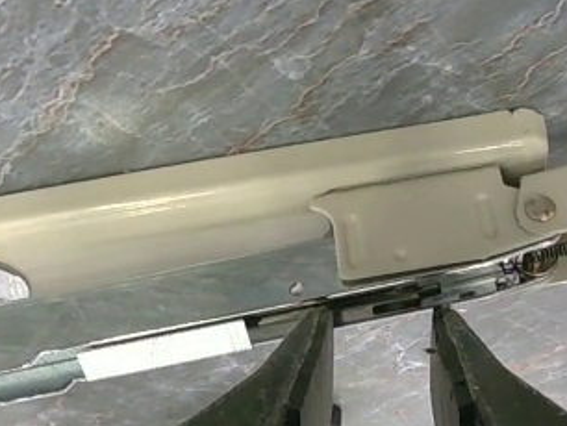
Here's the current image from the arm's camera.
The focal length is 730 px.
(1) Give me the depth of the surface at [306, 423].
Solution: Approx. 10.3 cm
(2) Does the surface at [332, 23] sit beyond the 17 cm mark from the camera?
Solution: No
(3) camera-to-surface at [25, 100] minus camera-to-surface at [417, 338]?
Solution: Approx. -9.1 cm
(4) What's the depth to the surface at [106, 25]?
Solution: Approx. 12.6 cm
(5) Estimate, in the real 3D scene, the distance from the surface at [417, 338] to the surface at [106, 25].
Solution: Approx. 14.5 cm
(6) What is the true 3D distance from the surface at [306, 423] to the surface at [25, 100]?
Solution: Approx. 8.0 cm
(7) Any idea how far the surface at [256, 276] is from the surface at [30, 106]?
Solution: Approx. 5.3 cm
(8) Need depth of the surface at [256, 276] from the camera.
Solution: Approx. 15.1 cm
